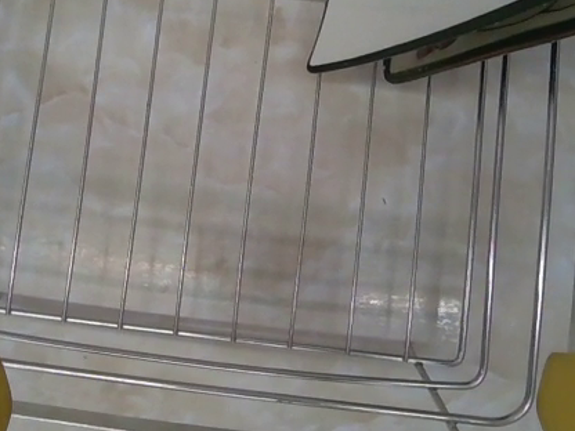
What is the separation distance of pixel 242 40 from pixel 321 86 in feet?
0.176

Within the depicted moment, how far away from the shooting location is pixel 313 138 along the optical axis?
311 mm

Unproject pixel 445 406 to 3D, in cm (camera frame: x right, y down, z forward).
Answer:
(8.8, 10.6, 31.2)

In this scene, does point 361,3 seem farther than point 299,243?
No

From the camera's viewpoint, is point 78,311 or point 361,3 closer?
point 361,3

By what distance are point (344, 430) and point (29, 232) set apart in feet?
0.691

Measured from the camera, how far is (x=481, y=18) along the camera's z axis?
19.1cm

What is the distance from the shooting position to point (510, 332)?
312mm

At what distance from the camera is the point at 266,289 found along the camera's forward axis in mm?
311

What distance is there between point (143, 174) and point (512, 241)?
214mm

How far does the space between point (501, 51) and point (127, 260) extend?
21.9cm

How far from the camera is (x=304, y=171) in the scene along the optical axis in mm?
313

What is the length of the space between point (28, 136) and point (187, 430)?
0.661 ft

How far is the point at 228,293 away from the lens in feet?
1.020

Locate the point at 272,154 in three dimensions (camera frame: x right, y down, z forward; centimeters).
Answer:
(-0.9, -3.6, 31.2)

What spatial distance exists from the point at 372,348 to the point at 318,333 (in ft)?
0.102

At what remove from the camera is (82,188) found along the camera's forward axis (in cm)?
30.9

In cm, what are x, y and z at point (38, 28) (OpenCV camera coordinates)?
(-15.0, -11.2, 31.2)

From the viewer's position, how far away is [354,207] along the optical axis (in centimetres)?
31.2

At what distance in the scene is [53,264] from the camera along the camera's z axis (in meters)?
0.310
